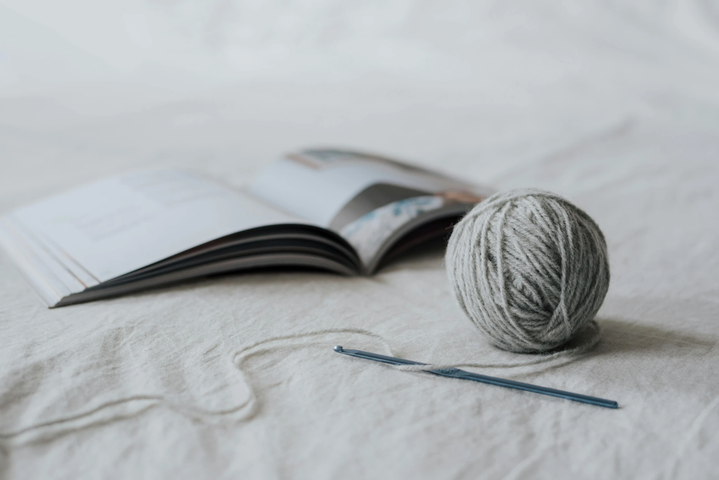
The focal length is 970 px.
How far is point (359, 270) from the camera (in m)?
0.63
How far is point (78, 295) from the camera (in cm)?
54.6
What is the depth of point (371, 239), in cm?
64.4
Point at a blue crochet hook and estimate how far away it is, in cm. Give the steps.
Pixel: (481, 377)
Endpoints: (334, 349), (617, 405)
Size in pixels = √((617 - 334)² + (405 - 349)²) = 288 px
Actual size ≈ 13.7 cm
Distance from the camera = focal length × actual size / size in pixels = 970 × 13.7 / 288 = 46.1 cm
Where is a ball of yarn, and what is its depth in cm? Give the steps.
Pixel: (528, 269)
Endpoints: (474, 208), (579, 330)
Size in pixels = √((579 - 474)² + (330 - 208)²) = 161 px
Actual size ≈ 8.0 cm
Distance from the camera = focal length × actual size / size in pixels = 970 × 8.0 / 161 = 48.2 cm
